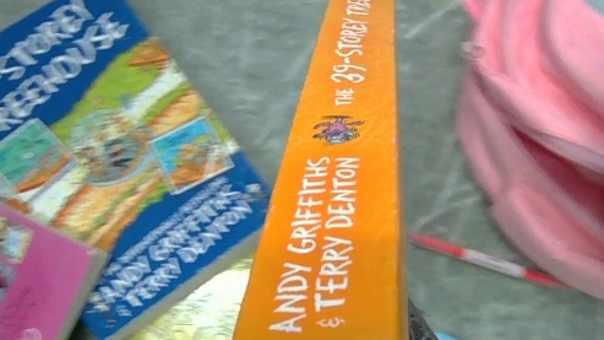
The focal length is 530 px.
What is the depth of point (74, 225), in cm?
30.8
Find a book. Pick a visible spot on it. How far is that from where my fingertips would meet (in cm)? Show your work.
Where the fingertips would meet: pixel (356, 305), depth ~ 14.9 cm
Book: pixel (96, 140), depth ~ 32.0 cm
Forward = object depth - fingertip depth = 32.0 - 14.9 = 17.1 cm
Right of the fingertips ~ -16.6 cm
Down from the fingertips ~ -8.0 cm
Total distance = sqrt(forward**2 + right**2 + down**2) = sqrt(17.1**2 + (-16.6)**2 + (-8.0)**2) = 25.1 cm
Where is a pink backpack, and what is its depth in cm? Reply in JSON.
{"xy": [587, 11], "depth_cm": 36.3}
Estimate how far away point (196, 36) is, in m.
0.380
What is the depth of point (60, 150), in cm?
31.6
